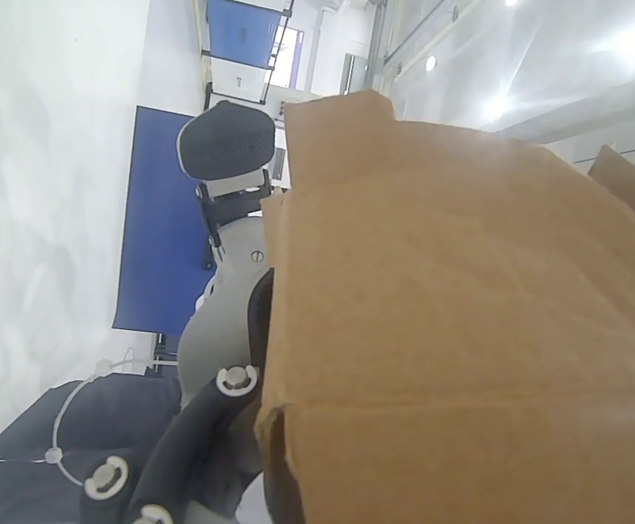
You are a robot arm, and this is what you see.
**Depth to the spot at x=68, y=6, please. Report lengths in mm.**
Around 292 millimeters.

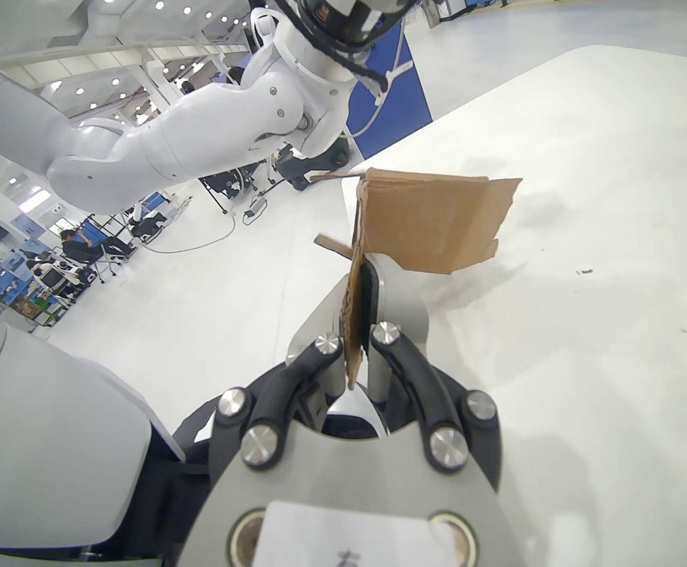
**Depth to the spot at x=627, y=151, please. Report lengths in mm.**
Around 279 millimeters.

